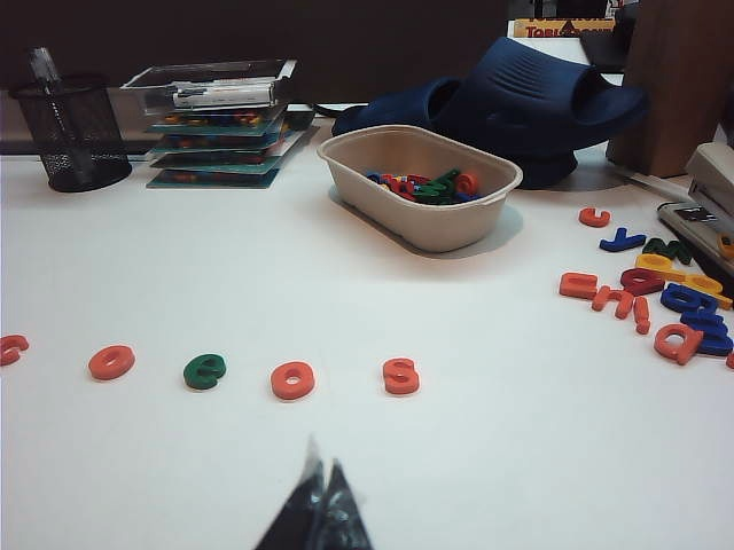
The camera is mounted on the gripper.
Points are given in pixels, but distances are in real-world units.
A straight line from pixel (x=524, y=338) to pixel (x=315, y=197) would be 26 cm long.
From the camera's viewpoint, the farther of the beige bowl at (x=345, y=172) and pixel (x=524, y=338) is the beige bowl at (x=345, y=172).
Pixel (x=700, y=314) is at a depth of 32 cm.
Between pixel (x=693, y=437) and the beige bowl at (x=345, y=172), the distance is 30 cm.
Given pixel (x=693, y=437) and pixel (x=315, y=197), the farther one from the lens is pixel (x=315, y=197).
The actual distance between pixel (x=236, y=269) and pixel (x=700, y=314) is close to 32 cm.
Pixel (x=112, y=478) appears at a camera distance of 25 cm.
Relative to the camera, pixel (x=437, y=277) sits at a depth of 38 cm.
